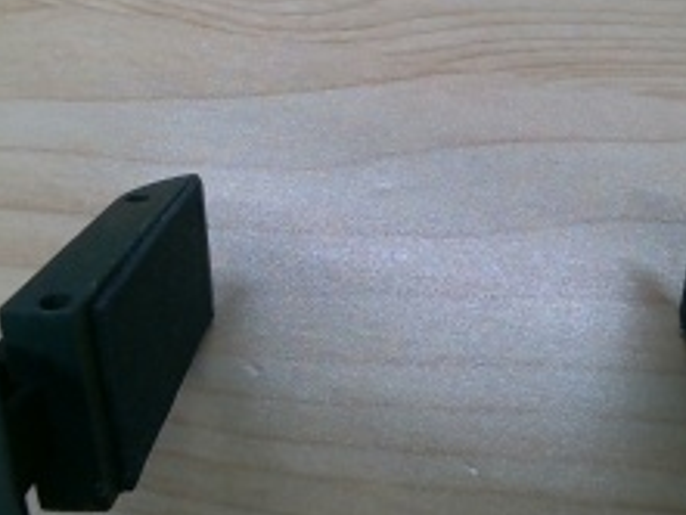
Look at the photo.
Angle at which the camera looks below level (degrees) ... 67
